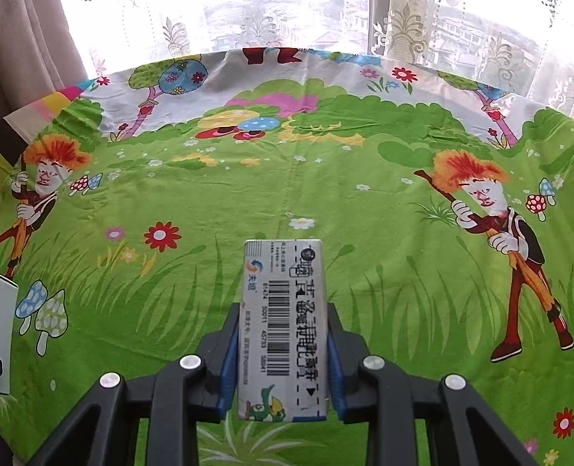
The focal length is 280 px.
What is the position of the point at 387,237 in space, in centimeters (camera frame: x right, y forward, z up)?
(8.4, 22.0, -0.3)

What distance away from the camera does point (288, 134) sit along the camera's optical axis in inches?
12.86

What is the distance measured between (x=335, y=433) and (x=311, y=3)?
59.6cm

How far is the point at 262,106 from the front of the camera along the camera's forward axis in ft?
1.252

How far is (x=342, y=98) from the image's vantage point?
1.217 feet

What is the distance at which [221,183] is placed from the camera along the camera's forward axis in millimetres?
274

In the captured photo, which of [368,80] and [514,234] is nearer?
[514,234]

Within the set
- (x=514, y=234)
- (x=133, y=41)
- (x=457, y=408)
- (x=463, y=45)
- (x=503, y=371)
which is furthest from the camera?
(x=133, y=41)

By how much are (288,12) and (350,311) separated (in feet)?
1.657

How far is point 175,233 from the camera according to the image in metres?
0.234

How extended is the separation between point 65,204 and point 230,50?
376mm

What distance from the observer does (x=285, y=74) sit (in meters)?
0.406

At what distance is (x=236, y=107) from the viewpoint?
15.40 inches

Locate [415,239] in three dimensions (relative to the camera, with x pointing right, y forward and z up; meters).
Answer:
(0.109, 0.217, -0.005)

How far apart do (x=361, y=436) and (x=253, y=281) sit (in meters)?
0.120

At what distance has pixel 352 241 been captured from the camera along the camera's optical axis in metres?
0.219

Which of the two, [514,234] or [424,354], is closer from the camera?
[424,354]
